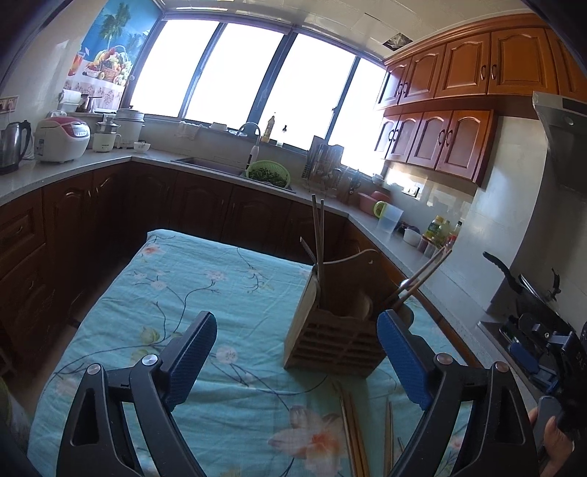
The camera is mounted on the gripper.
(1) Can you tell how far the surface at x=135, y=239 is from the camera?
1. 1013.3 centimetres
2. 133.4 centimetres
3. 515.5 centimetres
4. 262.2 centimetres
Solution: 2
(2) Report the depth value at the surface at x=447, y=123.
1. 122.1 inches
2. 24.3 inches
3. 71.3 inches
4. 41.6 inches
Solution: 4
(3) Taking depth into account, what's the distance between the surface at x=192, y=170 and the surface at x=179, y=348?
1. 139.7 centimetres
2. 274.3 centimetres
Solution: 1
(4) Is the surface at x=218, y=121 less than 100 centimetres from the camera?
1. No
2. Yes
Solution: 1
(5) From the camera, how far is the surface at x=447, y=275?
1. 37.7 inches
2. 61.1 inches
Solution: 1
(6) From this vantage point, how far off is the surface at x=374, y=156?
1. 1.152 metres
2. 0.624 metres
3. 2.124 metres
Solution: 3
